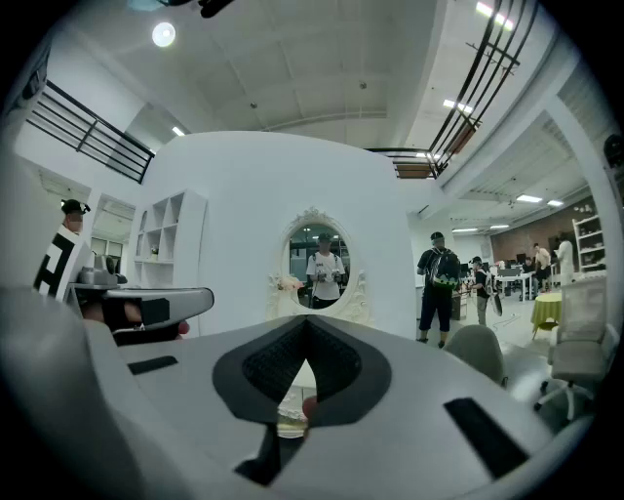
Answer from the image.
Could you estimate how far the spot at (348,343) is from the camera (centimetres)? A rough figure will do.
7cm
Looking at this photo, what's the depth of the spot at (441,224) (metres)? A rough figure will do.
3.15m
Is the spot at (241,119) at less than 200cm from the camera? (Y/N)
N
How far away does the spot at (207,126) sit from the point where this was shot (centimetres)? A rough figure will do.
327cm
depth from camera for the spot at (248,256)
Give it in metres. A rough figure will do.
1.03m
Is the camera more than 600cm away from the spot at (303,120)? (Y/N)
N
